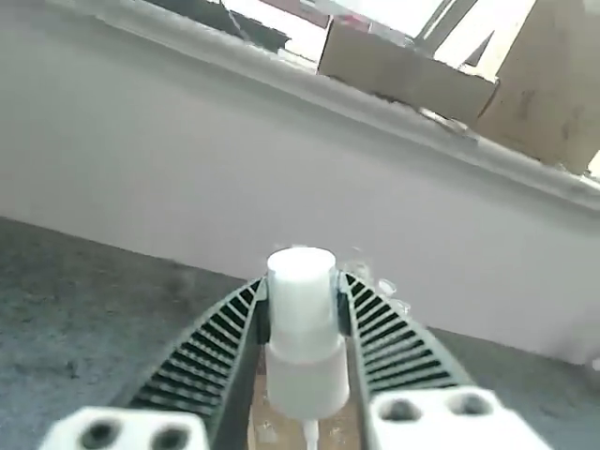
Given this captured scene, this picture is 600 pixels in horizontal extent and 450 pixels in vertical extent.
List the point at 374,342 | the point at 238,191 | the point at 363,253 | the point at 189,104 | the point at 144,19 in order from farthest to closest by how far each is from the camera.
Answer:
the point at 363,253 → the point at 238,191 → the point at 189,104 → the point at 144,19 → the point at 374,342

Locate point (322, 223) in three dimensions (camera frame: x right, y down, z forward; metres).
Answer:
(0.030, -0.002, 0.535)

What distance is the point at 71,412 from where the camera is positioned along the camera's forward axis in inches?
12.36

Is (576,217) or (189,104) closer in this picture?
(189,104)

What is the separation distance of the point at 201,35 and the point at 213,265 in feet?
0.89

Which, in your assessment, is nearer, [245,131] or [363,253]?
[245,131]

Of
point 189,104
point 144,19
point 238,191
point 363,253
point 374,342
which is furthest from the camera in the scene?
point 363,253

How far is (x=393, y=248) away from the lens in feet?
1.84

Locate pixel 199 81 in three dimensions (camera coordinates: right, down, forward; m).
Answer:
(-0.106, -0.152, 0.448)

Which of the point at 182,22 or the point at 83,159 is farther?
the point at 83,159

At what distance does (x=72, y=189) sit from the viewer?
1.590ft

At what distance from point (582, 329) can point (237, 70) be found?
25.15 inches

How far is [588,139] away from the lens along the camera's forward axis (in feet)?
1.67

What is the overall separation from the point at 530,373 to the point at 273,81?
21.73 inches

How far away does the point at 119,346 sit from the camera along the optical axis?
389 millimetres

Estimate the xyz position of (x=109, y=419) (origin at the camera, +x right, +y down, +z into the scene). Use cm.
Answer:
(-3.3, 3.4, 7.4)

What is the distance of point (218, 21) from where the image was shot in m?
0.43

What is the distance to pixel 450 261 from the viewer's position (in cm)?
58.0

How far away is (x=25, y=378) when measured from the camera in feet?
1.07

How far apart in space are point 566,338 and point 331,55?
1.883 ft

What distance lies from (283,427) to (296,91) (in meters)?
0.32

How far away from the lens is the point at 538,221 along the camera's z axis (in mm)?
566

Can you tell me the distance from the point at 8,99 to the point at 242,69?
0.25 meters
